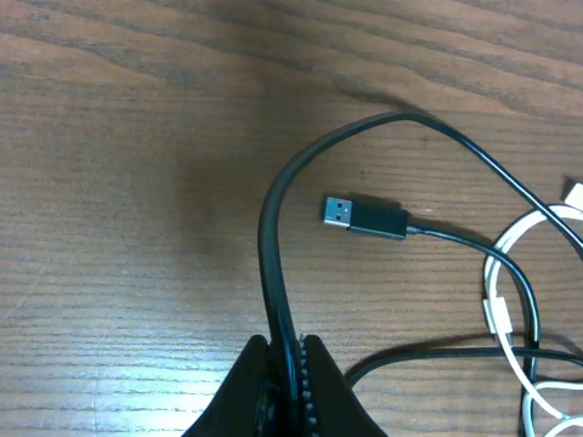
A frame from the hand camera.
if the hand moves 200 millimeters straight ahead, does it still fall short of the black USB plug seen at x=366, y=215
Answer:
No.
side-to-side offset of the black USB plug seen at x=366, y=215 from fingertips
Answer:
Right: 38 millimeters.
